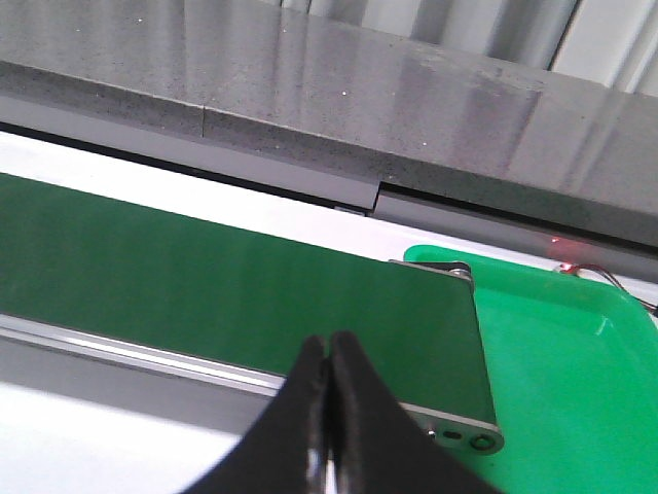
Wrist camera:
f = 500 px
Is the bright green tray @ (x=555, y=351) less than 1 m out from the lens? Write 1 for yes and 0 for no. -> 1
What is the distance between the camera and the spot at (x=190, y=60)? -> It's roughly 0.702 m from the lens.
need distance the bright green tray @ (x=555, y=351) to the spot at (x=61, y=236) -> The distance is about 0.460 m.
Please tell me the depth of the spot at (x=621, y=304) as seen from the camera. -> Estimated at 0.543 m.
Distance from the spot at (x=83, y=130) to the spot at (x=391, y=316)? -> Close to 0.461 m.
What's the depth of the spot at (x=340, y=396) in this frame? -> The spot at (x=340, y=396) sits about 0.086 m away.
